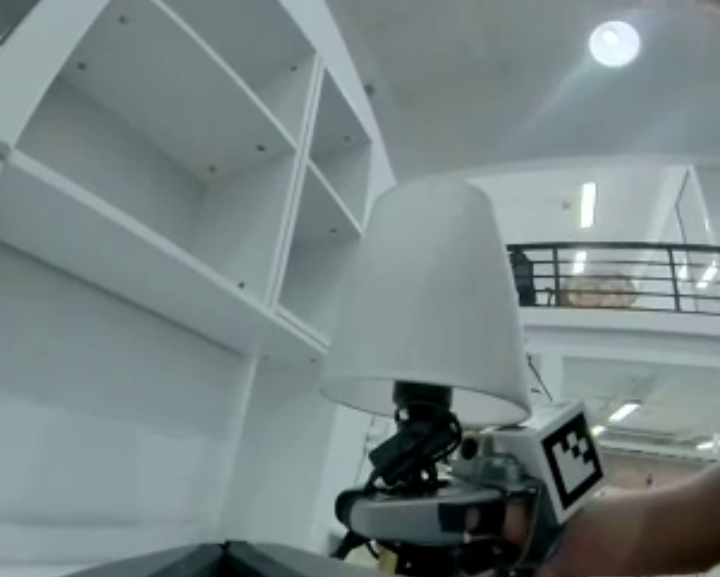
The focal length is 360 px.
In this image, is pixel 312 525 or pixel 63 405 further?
pixel 312 525

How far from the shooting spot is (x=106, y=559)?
16.13 inches

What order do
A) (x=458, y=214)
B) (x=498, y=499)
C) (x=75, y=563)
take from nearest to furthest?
(x=498, y=499) < (x=458, y=214) < (x=75, y=563)

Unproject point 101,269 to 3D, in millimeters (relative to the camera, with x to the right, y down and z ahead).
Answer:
(-363, -46, 439)

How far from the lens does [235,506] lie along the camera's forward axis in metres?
0.711

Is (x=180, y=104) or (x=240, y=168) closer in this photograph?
(x=180, y=104)

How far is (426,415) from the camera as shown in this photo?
260 millimetres

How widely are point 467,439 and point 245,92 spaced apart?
569 millimetres

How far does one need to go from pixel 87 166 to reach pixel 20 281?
0.759 ft

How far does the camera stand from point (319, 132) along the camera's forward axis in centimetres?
99.0

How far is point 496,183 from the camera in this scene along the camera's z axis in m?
4.614

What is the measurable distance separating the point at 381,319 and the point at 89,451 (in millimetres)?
552

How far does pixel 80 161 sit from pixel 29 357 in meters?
0.342

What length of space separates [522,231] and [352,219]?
4237 millimetres

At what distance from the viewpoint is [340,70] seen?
1.530 m

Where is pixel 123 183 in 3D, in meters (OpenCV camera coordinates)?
(-0.401, -0.212, 0.561)

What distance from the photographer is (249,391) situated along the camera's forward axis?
831mm

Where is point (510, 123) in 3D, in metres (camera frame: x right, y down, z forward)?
(1.647, -1.757, 4.002)

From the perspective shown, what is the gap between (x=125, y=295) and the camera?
0.533m

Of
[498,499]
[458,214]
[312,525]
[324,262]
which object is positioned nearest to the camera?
[498,499]

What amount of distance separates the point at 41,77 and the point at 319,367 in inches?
28.42

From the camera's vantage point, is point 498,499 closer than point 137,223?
Yes

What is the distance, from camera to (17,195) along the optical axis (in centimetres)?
26.9
